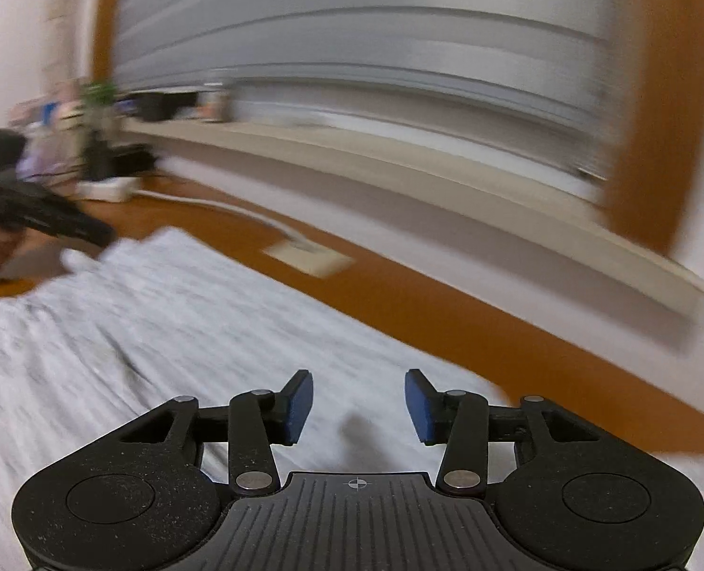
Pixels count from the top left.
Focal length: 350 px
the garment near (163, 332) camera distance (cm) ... 22.3
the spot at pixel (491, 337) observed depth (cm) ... 26.8
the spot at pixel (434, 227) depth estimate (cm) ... 35.0
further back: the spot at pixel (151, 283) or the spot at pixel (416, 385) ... spot at pixel (151, 283)
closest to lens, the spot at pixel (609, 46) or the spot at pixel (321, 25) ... spot at pixel (609, 46)
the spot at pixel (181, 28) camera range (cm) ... 54.5
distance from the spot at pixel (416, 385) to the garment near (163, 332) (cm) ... 19.3
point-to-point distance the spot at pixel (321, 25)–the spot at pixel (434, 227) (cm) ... 33.5
